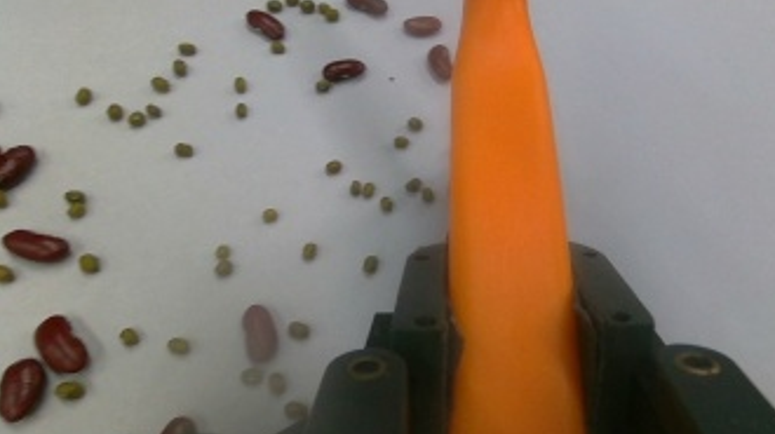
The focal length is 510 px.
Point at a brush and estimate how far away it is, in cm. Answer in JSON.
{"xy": [508, 268], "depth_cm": 8.4}
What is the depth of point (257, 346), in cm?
13.8
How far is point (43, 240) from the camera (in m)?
0.138
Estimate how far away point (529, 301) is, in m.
0.083
